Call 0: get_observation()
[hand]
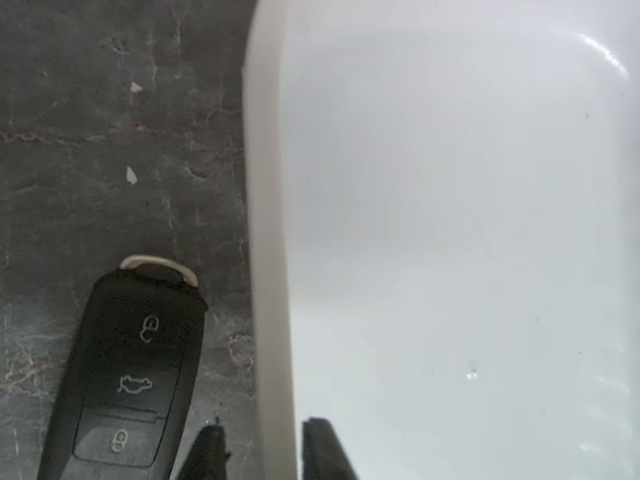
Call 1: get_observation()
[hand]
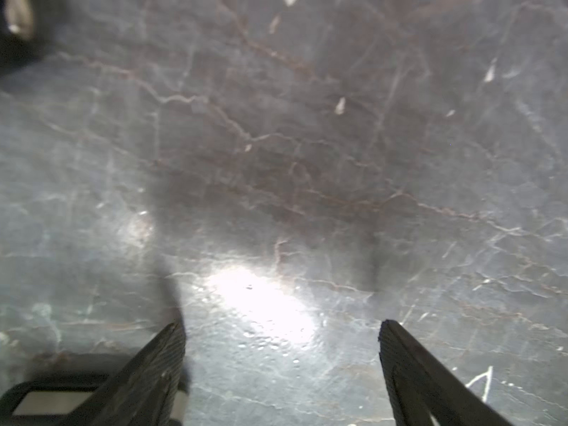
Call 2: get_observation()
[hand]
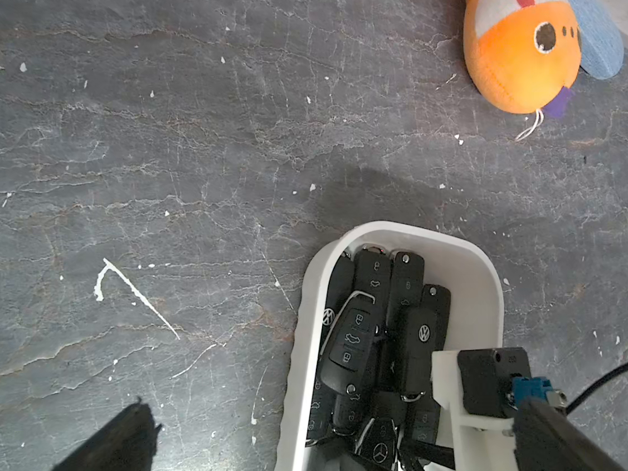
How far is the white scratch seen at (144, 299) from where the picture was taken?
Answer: approximately 26 cm
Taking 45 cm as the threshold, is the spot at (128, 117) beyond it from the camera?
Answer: no
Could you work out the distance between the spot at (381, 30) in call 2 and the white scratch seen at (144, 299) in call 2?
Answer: approximately 29 cm
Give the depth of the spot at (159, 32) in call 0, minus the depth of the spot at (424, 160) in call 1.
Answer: 4 cm
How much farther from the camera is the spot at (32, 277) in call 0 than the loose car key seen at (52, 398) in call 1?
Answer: 3 cm
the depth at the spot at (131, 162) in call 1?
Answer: approximately 7 cm
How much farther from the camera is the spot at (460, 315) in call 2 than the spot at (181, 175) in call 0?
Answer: 20 cm
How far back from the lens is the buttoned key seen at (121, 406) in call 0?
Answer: approximately 12 cm
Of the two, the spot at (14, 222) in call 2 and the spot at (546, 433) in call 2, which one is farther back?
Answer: the spot at (14, 222) in call 2
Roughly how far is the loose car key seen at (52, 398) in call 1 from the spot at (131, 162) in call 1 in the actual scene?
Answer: approximately 9 cm
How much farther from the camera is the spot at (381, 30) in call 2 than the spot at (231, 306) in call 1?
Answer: 24 cm
